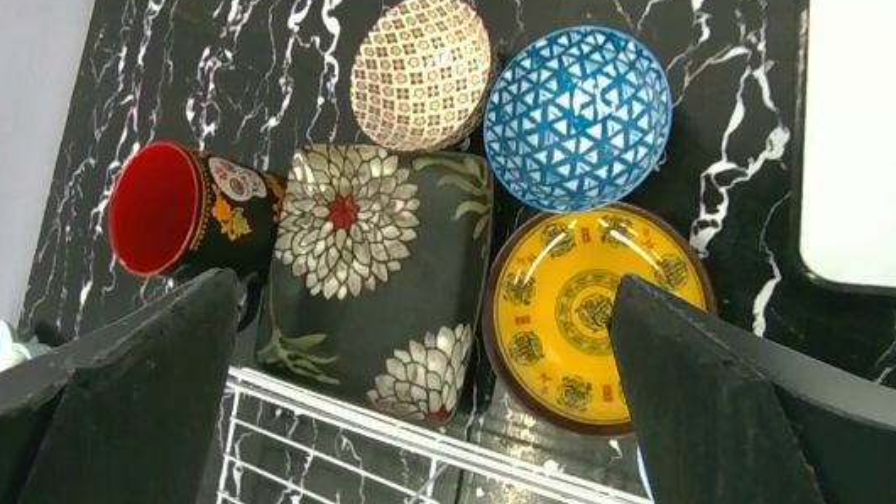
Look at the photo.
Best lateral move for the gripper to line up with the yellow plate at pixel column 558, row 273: right.
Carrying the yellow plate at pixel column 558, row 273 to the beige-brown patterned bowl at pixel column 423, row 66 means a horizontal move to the left in the frame.
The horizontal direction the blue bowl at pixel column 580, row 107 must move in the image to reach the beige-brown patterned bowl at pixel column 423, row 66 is left.
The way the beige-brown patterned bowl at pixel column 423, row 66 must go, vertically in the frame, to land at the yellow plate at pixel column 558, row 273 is down.
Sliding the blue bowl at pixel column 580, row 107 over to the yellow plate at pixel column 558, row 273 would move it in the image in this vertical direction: down.
